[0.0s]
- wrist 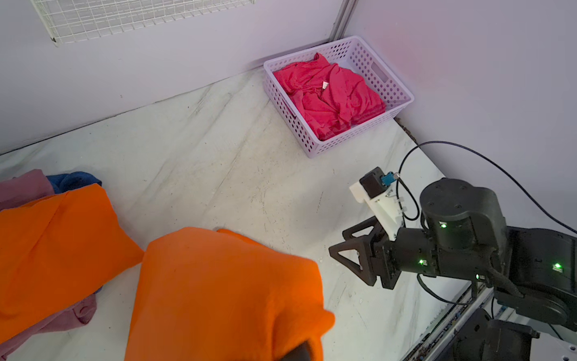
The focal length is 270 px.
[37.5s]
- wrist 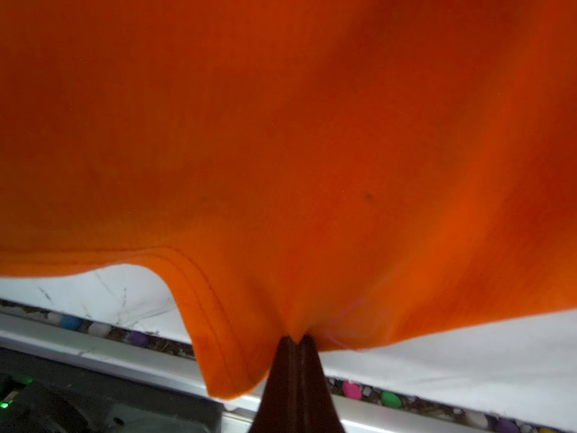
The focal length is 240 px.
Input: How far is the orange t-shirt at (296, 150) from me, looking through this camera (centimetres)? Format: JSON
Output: {"value_cm": 6.9}
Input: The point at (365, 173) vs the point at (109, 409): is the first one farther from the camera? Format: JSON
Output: {"value": false}
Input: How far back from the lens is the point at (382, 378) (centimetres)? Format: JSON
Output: {"value_cm": 10.0}
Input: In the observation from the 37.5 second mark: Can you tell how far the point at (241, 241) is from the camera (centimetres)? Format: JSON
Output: {"value_cm": 8.2}
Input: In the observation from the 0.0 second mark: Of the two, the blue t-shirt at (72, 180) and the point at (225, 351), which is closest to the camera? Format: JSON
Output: {"value": "point at (225, 351)"}
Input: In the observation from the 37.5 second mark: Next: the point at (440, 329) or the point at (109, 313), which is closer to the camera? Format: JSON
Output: {"value": "point at (440, 329)"}
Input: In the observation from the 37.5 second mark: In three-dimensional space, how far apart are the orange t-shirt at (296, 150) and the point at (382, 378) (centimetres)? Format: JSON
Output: {"value_cm": 9.4}
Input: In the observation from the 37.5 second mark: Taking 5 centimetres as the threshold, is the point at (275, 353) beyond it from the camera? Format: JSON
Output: {"value": true}
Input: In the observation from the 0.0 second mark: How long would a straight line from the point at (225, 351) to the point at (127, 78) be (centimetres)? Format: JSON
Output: {"value_cm": 62.3}
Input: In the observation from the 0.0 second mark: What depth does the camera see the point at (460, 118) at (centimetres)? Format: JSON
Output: {"value_cm": 67.7}
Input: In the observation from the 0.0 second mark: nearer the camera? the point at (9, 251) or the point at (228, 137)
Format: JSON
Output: {"value": "point at (9, 251)"}
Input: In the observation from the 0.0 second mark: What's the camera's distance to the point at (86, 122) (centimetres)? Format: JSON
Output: {"value_cm": 56.7}
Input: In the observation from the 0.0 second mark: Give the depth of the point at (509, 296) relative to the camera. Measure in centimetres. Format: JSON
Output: {"value_cm": 31.2}
